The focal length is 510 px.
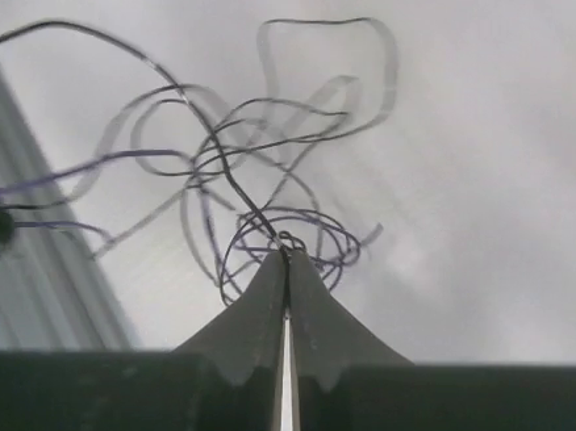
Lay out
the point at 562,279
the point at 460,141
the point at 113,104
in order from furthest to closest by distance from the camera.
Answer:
the point at 113,104 > the point at 460,141 > the point at 562,279

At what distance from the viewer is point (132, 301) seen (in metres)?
0.319

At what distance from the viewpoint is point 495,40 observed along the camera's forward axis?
27.7 cm

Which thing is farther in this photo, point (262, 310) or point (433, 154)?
point (433, 154)

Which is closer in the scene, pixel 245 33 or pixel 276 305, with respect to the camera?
pixel 276 305

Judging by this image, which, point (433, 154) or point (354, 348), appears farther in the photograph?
point (433, 154)

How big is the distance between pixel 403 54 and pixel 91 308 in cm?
24.8

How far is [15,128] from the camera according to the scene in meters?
0.359

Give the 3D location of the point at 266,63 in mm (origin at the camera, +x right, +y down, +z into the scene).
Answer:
(-13, -93, 313)

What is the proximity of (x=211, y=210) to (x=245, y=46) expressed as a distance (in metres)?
0.104

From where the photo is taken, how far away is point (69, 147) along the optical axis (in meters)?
0.345

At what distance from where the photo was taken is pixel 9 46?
0.369 m

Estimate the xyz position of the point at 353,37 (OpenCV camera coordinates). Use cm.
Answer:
(3.9, -10.5, 30.0)

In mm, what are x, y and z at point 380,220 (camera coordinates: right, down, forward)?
(51, 2, 282)

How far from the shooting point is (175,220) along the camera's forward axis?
31.6 centimetres

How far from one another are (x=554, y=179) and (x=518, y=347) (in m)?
0.087

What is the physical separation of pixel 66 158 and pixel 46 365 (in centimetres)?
34.1

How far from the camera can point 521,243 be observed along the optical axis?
260mm

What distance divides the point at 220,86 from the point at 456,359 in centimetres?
20.9

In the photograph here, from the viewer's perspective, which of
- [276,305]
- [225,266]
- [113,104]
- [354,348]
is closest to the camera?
[354,348]

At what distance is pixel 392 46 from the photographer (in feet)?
0.961

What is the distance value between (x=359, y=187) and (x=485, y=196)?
0.067 m

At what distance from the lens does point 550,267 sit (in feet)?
0.837
